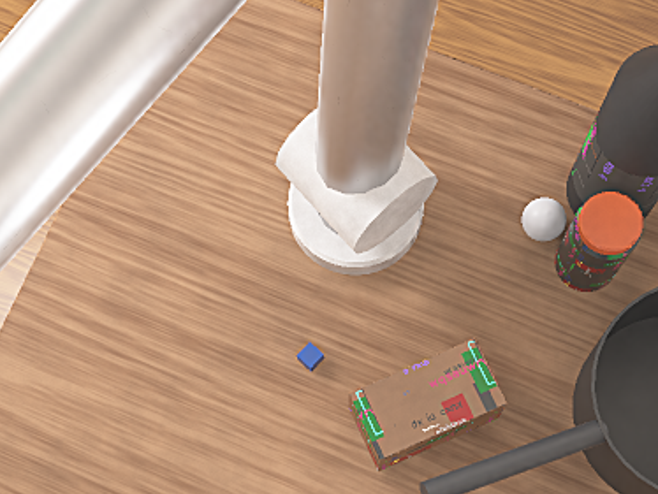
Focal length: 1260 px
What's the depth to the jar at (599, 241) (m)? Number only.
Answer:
1.13
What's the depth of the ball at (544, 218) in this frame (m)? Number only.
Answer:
1.23
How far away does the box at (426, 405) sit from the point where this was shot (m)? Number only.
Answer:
1.14
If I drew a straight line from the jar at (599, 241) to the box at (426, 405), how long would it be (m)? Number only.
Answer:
0.21
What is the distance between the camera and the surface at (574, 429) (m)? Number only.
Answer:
1.10
